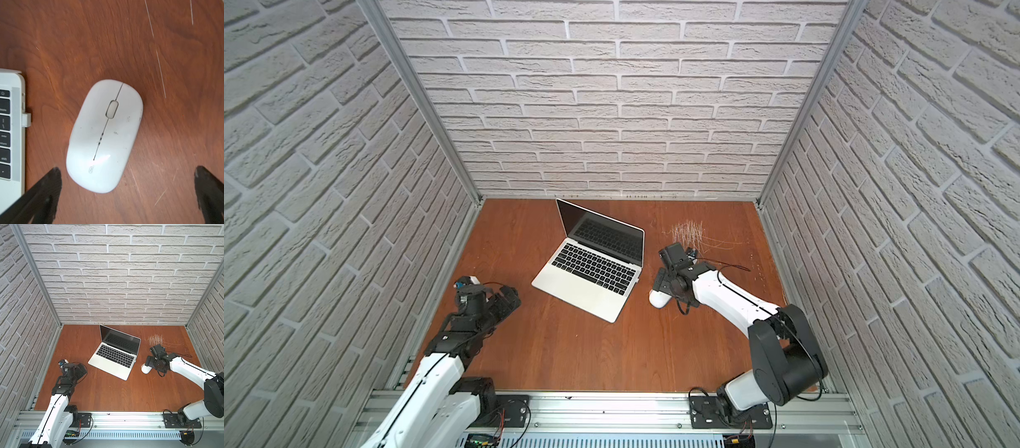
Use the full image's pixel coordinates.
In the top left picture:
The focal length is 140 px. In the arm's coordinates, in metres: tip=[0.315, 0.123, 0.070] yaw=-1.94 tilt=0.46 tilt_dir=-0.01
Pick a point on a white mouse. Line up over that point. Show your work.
White mouse: at (104, 134)
Spot straight below the gripper: (140, 142)
Gap right in the picture ≈ -0.028 m
Gap up in the picture ≈ 0.017 m
Picture right, in the arm's axes = (cos(yaw), sin(yaw)) = (cos(-1.94), sin(-1.94)) = (-0.361, -0.933)
Picture up, in the arm's axes = (-sin(yaw), cos(yaw)) = (0.933, -0.361)
Move = gap right * picture right + gap up * picture up = -0.028 * (-0.361, -0.933) + 0.017 * (0.933, -0.361) = (0.026, 0.020) m
Target = tip + move = (0.315, 0.123) + (0.026, 0.020) = (0.341, 0.143) m
Length of the move = sqrt(0.026^2 + 0.020^2) = 0.033 m
Lined up already (within 0.02 m)? 0.033 >= 0.02, so no
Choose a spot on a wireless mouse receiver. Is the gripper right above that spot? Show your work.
Wireless mouse receiver: at (26, 120)
Spot straight below the gripper: (140, 142)
Gap right in the picture ≈ -0.134 m
Gap up in the picture ≈ 0.019 m
Picture right, in the arm's axes = (cos(yaw), sin(yaw)) = (cos(-1.94), sin(-1.94)) = (-0.361, -0.933)
Picture up, in the arm's axes = (-sin(yaw), cos(yaw)) = (0.933, -0.361)
Move = gap right * picture right + gap up * picture up = -0.134 * (-0.361, -0.933) + 0.019 * (0.933, -0.361) = (0.066, 0.118) m
Target = tip + move = (0.315, 0.123) + (0.066, 0.118) = (0.381, 0.241) m
Length of the move = sqrt(0.066^2 + 0.118^2) = 0.135 m
Lined up (within 0.02 m)? 0.135 >= 0.02, so no
